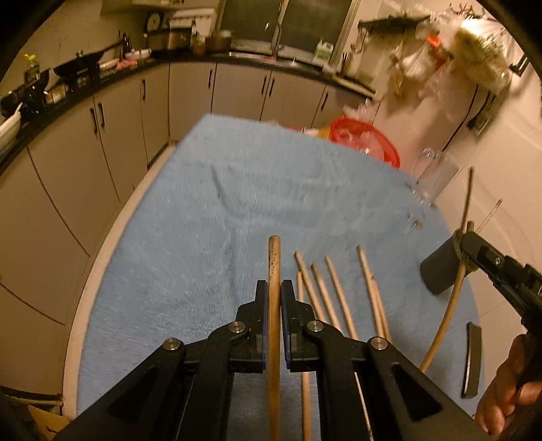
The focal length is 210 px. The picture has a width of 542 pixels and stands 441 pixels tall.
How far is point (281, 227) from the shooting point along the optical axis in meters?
0.279

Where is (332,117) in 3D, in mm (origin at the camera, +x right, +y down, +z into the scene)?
(433, -804, 1249)

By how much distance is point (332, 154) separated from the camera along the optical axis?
455 millimetres

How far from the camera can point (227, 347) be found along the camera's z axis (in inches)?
2.68

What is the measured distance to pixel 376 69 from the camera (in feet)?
3.220

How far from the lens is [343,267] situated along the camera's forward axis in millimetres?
264

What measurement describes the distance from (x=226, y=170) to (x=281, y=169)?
99 mm

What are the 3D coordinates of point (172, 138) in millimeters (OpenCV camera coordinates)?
(-805, -777, 1442)

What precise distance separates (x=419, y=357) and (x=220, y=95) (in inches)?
62.29

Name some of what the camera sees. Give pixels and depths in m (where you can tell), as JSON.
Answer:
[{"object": "red basket", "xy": [369, 139], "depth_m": 0.702}, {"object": "blue cloth", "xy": [203, 217], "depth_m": 0.259}, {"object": "clear glass jug", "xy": [434, 180]}, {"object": "wooden chopstick", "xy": [273, 268], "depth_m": 0.121}]

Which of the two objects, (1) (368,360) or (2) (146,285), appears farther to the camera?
(2) (146,285)

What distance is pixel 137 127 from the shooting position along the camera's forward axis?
3.073 ft

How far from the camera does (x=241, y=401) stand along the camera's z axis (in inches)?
5.64

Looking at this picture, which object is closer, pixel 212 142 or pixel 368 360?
pixel 368 360

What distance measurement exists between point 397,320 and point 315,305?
5.23 inches

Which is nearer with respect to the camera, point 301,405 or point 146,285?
point 301,405

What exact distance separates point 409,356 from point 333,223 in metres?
0.233

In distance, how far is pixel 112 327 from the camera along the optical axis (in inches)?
5.86
